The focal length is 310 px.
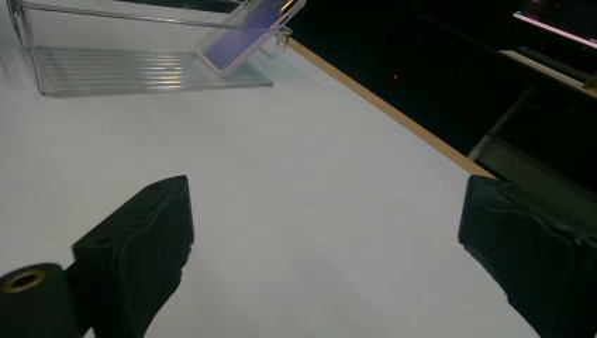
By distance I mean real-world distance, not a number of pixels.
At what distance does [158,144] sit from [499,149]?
1.598 meters

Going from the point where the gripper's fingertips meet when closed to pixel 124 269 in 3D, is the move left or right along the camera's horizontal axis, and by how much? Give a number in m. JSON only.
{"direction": "left", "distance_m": 0.043}

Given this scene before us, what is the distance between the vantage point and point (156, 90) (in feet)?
1.012

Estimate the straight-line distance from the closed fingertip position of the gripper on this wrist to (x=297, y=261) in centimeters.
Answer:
10.9

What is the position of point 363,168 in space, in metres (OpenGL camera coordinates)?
(0.071, 0.002, -0.324)

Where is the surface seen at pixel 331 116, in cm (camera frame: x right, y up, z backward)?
(4.4, 6.9, -39.2)

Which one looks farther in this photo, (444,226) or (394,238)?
(444,226)

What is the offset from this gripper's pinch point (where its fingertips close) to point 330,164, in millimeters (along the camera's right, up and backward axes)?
(24, 14, -196)

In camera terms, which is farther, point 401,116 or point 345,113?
point 401,116

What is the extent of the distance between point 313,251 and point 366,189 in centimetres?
10.3

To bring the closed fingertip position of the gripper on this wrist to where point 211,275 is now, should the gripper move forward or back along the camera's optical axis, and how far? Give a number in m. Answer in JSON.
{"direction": "forward", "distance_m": 0.067}

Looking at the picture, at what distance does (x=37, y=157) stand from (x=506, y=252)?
262 millimetres

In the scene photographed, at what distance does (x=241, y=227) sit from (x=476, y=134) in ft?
5.307

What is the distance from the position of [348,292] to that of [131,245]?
0.548 ft

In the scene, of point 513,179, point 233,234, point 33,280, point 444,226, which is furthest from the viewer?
point 513,179

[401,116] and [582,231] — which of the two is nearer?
[582,231]

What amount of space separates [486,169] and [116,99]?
1.674 metres

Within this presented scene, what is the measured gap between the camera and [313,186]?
0.894 feet

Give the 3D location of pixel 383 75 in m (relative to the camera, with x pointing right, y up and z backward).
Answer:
(0.535, 0.585, -1.886)

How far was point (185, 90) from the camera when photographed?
328mm

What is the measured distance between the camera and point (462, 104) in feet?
5.060

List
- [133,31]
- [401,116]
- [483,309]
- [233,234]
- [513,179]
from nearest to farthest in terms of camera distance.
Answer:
[233,234] < [483,309] < [133,31] < [401,116] < [513,179]

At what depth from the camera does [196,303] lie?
16.5 cm

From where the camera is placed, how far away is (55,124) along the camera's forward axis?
0.231 meters

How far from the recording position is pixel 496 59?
92.0 centimetres

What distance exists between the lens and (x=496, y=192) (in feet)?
0.258

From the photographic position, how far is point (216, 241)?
0.650 ft
